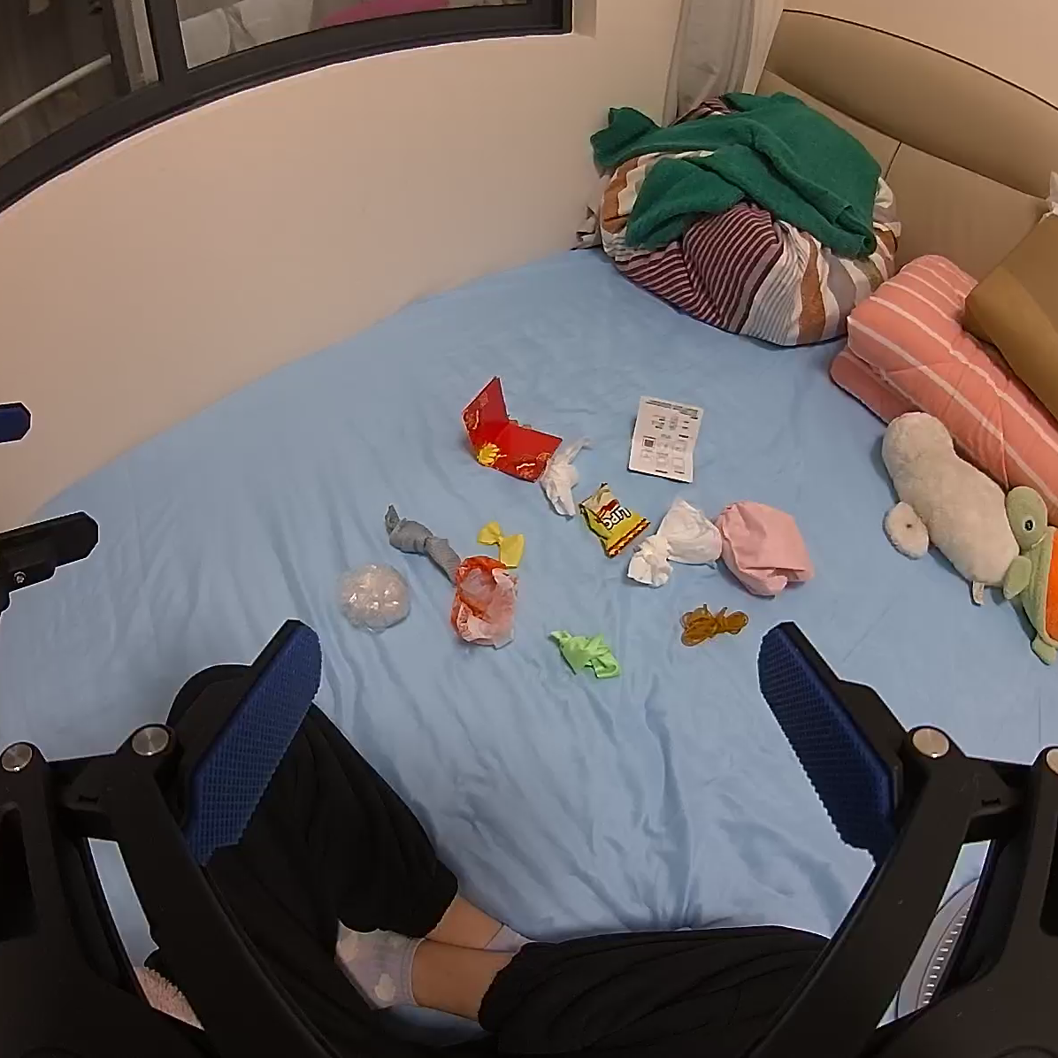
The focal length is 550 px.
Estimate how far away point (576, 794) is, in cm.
46.1
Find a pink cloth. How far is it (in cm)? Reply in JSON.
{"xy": [763, 548], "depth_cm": 56.5}
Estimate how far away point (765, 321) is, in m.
0.860
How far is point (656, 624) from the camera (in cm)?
57.5
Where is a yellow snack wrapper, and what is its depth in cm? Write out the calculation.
Location: (611, 520)
Endpoints: (590, 495), (631, 542)
Apparent size = √((631 − 590)² + (542 − 495)²) = 62 px
Physical size ≈ 7.6 cm
Depth = focal length × physical size / apparent size = 550 × 7.6 / 62 = 67.4 cm
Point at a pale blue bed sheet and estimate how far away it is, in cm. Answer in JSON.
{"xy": [651, 796], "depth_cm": 45.6}
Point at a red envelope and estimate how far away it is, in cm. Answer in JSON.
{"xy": [503, 445], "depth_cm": 74.7}
